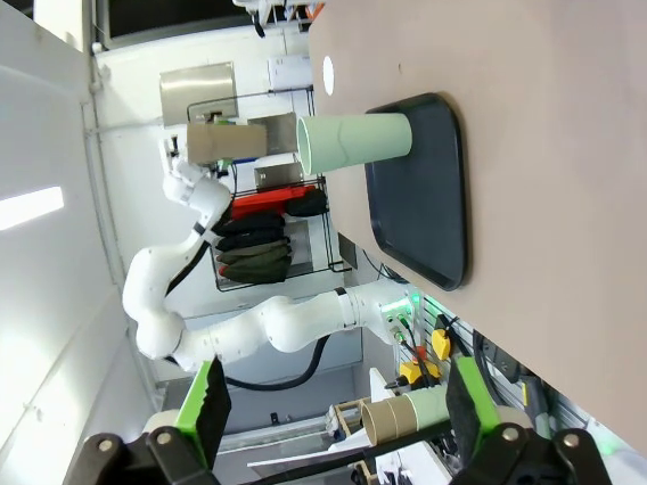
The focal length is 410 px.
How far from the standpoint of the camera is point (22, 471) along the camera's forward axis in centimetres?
153.4

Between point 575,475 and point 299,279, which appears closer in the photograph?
point 575,475

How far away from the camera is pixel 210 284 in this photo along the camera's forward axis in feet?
14.393

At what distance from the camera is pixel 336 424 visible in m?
3.347

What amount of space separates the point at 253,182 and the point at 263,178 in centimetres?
11.8

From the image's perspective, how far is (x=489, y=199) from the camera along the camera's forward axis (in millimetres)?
432

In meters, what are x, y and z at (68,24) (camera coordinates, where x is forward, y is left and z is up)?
(3.045, 2.447, 2.139)

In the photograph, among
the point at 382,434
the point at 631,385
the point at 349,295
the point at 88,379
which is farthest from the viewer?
the point at 88,379

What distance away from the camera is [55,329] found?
244.4 centimetres

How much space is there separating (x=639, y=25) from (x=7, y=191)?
9.375 ft

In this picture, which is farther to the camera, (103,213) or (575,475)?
(103,213)

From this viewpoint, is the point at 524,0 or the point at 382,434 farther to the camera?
the point at 382,434

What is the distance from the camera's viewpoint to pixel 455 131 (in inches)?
17.86

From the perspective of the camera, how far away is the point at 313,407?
5124mm

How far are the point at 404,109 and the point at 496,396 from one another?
0.549m

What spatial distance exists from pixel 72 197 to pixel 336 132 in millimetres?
3367

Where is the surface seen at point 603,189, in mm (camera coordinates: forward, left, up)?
(269, -218, 44)

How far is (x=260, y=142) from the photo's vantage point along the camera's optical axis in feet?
2.722

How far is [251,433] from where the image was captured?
490.5 centimetres

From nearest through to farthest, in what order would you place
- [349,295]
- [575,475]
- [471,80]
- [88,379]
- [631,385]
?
[575,475]
[631,385]
[471,80]
[349,295]
[88,379]

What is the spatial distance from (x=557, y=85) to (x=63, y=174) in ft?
11.702

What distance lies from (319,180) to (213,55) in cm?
177.9

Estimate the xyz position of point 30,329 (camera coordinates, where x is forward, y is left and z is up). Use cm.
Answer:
(209.1, 185.1, -52.4)
